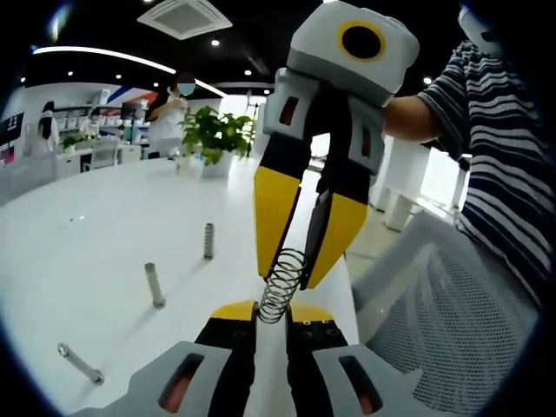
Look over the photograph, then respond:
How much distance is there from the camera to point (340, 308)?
0.22 metres

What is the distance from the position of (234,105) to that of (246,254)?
5.56m

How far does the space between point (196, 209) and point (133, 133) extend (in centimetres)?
414.3

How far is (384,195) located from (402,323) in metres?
4.52

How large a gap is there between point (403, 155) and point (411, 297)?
5028 mm

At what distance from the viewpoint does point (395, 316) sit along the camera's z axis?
0.19m

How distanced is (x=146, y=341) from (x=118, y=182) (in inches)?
27.06

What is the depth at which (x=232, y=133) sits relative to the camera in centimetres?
73.6

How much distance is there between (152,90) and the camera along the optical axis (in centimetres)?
340.5

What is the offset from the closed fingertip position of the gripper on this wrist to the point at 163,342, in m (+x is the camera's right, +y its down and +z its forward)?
(-0.111, 0.065, 0.008)

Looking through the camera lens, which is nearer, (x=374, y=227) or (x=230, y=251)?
(x=230, y=251)

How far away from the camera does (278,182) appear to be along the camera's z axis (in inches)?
3.15

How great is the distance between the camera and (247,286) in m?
0.23

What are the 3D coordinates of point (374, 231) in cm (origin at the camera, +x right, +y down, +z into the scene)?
(173.3, 26.5, 282.4)

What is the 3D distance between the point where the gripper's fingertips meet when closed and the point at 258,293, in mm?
122

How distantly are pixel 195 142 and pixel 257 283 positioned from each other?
0.77 m

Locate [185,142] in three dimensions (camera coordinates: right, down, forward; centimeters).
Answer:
(-43.4, -36.4, 78.0)

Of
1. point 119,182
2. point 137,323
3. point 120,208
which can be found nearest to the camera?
point 137,323

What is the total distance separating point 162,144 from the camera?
1.19m

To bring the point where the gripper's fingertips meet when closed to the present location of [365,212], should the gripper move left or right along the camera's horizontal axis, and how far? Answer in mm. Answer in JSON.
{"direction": "right", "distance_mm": 42}

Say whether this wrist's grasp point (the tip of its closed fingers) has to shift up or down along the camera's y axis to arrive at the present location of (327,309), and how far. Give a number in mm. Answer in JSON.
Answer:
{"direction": "down", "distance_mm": 65}

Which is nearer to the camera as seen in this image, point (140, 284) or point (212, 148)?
point (140, 284)

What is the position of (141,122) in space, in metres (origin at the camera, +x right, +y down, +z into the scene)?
(-3.178, -2.232, 3.142)

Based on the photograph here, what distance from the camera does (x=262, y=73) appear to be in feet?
11.36

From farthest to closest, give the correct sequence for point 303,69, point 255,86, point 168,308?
point 255,86, point 168,308, point 303,69

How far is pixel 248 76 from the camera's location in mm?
3814

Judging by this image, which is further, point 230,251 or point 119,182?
point 119,182
